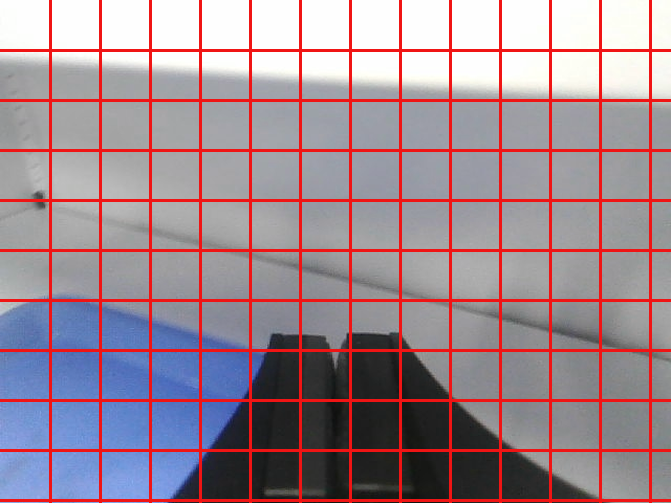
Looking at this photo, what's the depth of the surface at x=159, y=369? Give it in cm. 41.6cm
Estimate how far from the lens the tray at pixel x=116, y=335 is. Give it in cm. 43.4cm
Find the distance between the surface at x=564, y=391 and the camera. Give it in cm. 40.3cm
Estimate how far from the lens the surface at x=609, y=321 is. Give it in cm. 44.3cm
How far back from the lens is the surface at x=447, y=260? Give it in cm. 49.3cm
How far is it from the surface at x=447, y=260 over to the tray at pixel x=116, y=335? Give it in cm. 30.0cm
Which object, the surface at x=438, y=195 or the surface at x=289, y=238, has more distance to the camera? the surface at x=289, y=238
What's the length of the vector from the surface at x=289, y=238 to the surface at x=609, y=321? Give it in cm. 31.8cm
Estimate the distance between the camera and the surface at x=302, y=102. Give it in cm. 50.0cm
